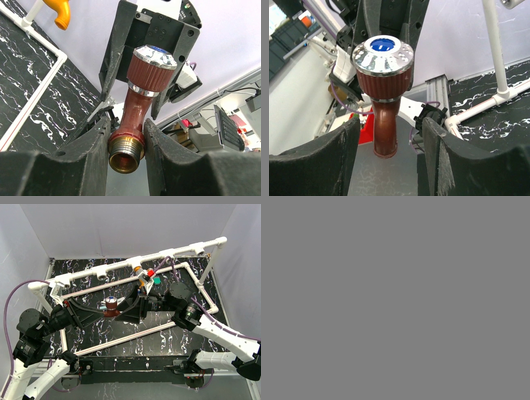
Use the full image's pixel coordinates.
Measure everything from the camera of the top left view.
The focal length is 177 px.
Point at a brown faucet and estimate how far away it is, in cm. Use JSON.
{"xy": [139, 102], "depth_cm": 14.3}
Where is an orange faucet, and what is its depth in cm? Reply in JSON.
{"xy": [60, 12], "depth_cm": 25.4}
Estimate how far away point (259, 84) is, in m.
0.706
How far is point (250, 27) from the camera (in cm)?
66.2
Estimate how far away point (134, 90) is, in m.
0.140
